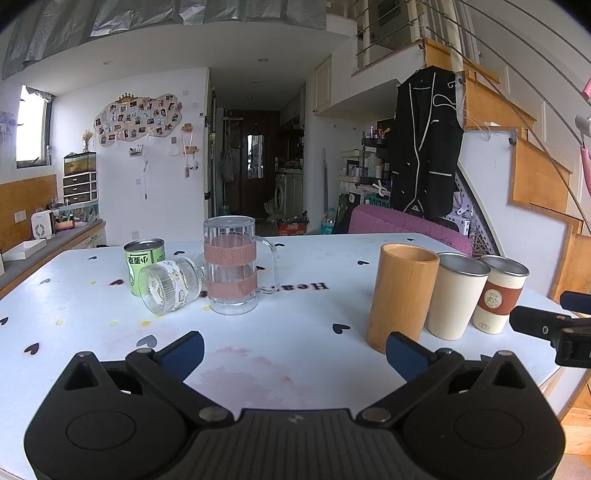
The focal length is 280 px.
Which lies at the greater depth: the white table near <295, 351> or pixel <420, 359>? The white table near <295, 351>.
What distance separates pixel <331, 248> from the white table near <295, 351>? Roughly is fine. Just about 42 cm.
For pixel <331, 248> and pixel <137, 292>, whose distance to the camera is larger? Looks like pixel <331, 248>.
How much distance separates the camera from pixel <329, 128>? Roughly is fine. Pixel <329, 128> sits about 240 cm away.
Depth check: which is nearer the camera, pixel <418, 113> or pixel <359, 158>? pixel <418, 113>
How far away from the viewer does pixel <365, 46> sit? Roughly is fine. It's 132 cm away.
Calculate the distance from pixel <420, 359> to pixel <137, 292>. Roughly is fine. Just about 44 cm.
